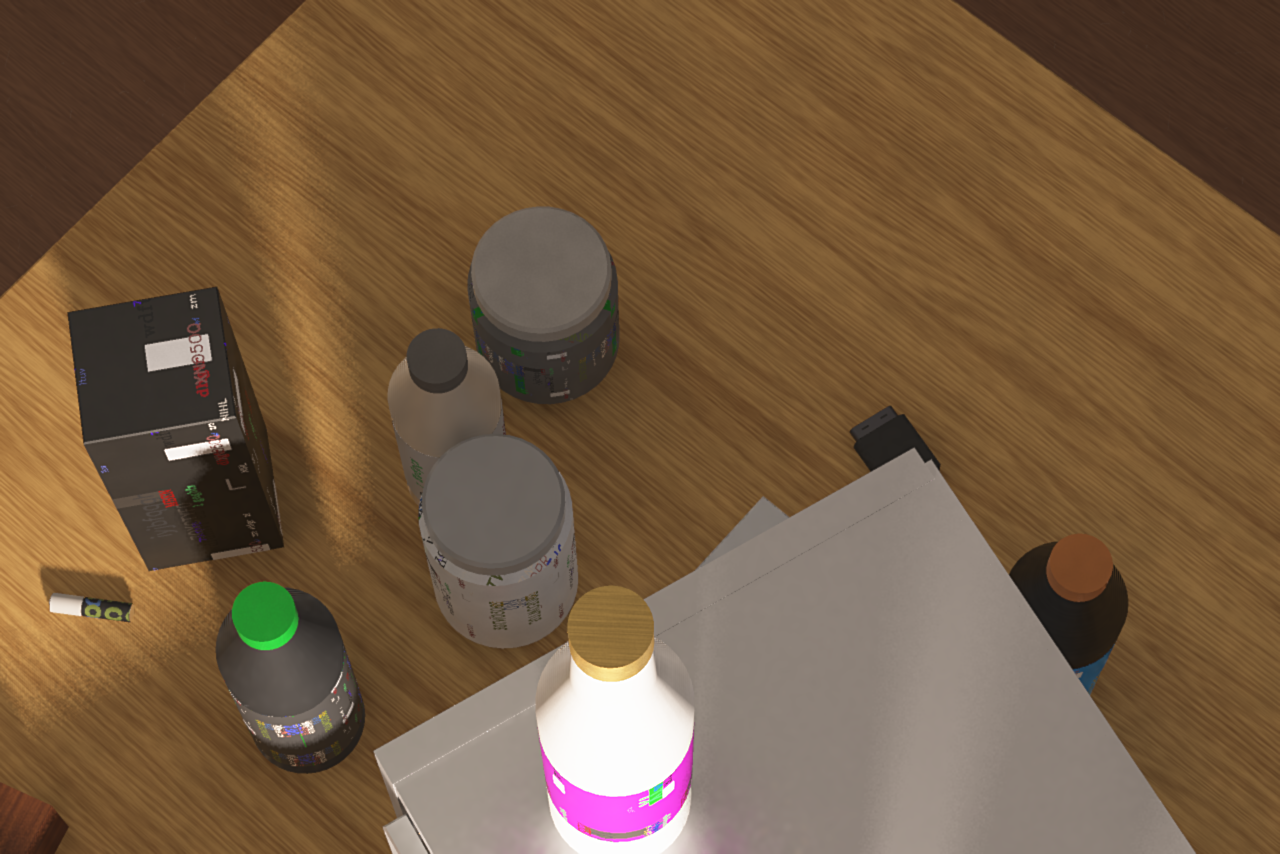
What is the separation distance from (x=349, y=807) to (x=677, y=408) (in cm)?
28.5

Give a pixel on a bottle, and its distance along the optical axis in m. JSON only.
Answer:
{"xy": [616, 729], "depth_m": 1.034}

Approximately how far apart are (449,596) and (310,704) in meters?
0.108

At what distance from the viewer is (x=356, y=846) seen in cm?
149.0

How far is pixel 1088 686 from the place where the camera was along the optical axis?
1459 mm

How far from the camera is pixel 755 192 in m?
1.630

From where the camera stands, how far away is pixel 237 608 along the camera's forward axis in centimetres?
134.8

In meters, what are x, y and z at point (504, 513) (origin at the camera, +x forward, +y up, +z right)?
(1.420, -0.043, -0.068)

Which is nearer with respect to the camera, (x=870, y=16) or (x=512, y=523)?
(x=512, y=523)

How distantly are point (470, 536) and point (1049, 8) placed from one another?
1.159 meters

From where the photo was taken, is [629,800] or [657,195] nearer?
[629,800]

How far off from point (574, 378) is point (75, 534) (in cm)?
28.6

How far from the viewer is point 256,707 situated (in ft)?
4.576

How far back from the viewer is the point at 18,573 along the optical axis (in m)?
1.547

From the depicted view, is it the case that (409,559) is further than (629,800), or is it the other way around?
(409,559)

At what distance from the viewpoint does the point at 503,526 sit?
4.650 feet

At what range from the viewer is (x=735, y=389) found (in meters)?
1.585

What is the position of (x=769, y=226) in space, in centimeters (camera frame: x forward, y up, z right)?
(162.2, 11.4, 7.4)
